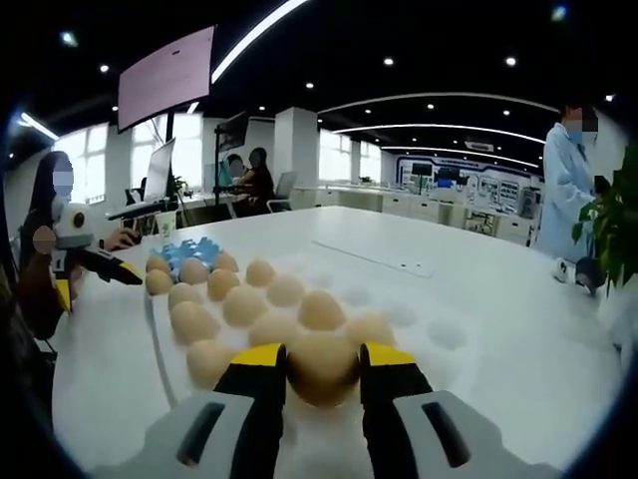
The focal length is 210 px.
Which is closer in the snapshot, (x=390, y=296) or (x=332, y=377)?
(x=332, y=377)

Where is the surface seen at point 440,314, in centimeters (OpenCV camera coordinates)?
(12.4, 7.0, 18.8)

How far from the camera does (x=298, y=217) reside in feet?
2.87

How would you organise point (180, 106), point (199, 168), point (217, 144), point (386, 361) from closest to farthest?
point (386, 361)
point (180, 106)
point (217, 144)
point (199, 168)

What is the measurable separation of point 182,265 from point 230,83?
4.15 meters

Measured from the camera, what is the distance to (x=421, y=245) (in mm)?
531

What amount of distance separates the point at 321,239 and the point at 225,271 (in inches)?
14.05

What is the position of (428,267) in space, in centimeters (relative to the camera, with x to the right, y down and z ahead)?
(21.3, 4.0, 38.3)

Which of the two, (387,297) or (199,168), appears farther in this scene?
(199,168)

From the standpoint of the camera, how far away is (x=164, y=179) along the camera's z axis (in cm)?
60.6

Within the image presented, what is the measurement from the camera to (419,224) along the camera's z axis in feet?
2.74

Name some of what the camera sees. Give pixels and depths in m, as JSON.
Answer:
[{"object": "white tray", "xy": [158, 338], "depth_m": 0.131}, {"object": "blue egg tray", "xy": [188, 249], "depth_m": 0.336}]

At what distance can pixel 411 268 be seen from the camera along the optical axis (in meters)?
0.38

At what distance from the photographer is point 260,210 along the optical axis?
2404 millimetres

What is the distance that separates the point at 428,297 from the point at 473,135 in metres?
6.33

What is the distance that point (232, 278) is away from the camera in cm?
21.7

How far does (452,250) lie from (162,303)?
625mm

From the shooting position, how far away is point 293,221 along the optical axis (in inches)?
31.46
